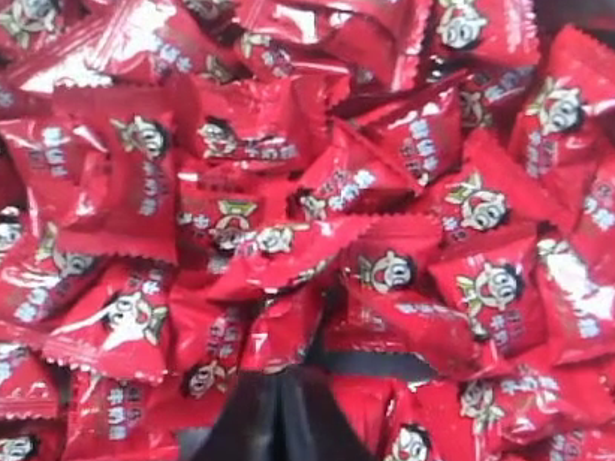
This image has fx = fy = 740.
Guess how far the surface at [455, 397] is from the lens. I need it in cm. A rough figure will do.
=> 20 centimeters
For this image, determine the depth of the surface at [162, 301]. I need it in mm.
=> 190 millimeters
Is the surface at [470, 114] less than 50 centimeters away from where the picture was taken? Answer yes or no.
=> Yes
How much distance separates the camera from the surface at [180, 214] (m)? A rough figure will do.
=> 0.19 meters
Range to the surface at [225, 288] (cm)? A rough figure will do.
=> 18 centimeters
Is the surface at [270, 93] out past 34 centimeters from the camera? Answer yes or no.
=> No
